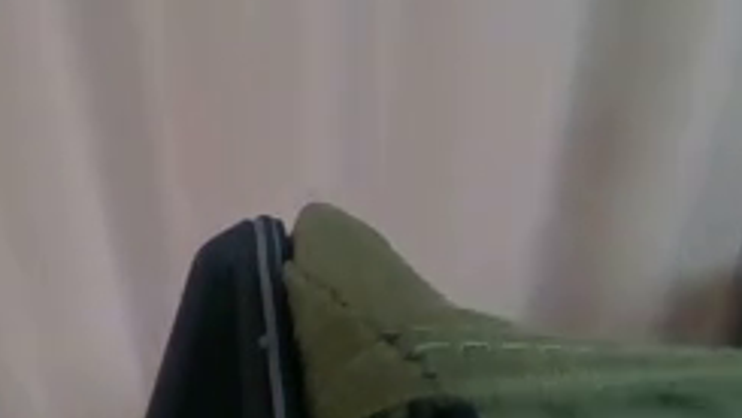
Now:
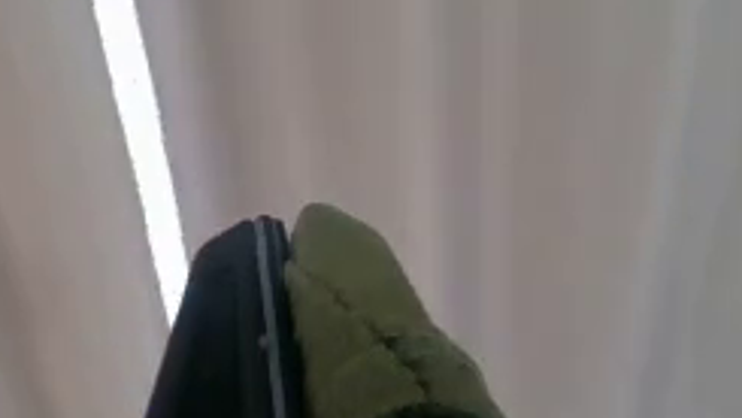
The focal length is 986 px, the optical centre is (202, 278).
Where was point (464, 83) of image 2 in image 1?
[124, 119]
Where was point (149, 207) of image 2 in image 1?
out of view
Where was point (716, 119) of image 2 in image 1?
[369, 137]
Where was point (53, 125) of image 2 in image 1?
out of view
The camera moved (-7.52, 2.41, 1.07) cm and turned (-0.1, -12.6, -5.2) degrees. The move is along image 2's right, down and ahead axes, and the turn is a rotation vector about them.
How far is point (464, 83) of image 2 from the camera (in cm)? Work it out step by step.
In image 1: (124, 119)
Lens distortion: small
With the camera's turn undone = (124, 119) rotated by (0.1, 12.6, 5.2) degrees = (357, 119)
Shift in x = 357 − 464 = -107 px
Pixels from centre = 357 − 202 = 155 px
Depth = (focal length × move right − pixels from centre × move ahead) / shift = (986 × (-7.52) − 155 × 1.07) / (-107) = (-7414.72 − 165.85) / (-107) = -7580.57 / (-107) = 70.8 cm
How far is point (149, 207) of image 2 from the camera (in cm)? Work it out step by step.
In image 1: out of view, so can't triangulate
Depth ≈ 70.8 cm
